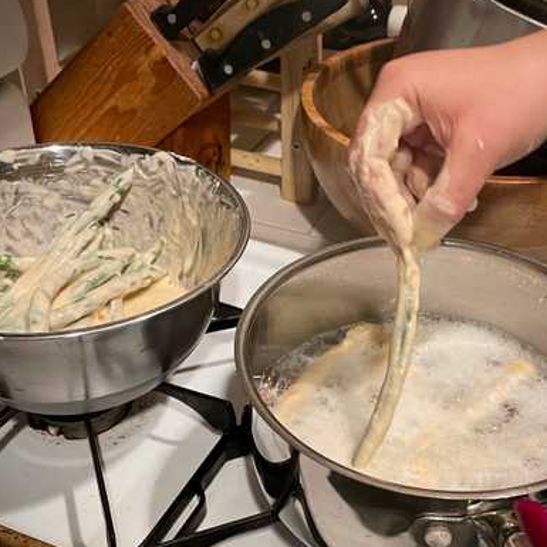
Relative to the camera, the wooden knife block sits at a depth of 793 mm.
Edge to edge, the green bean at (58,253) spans 12 mm.
